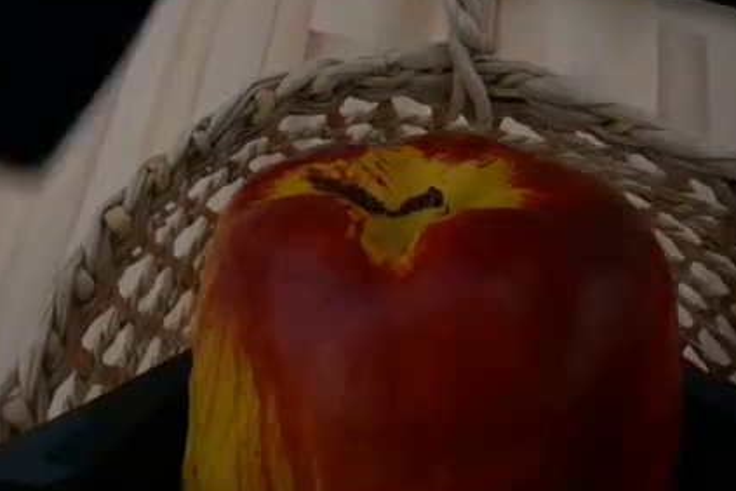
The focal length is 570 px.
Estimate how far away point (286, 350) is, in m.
0.066
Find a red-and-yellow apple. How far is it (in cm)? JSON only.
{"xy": [435, 383], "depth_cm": 6.2}
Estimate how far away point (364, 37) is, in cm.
42.8
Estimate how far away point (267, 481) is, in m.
0.066
